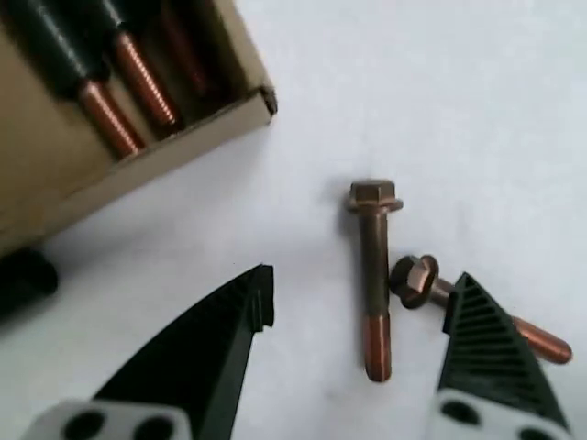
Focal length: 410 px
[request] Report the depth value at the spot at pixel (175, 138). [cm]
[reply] It's 10.6 centimeters away.
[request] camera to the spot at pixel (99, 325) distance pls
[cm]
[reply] Looks like 16.4 centimeters.
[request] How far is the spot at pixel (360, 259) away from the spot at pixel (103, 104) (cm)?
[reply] 10.8 centimeters or so.
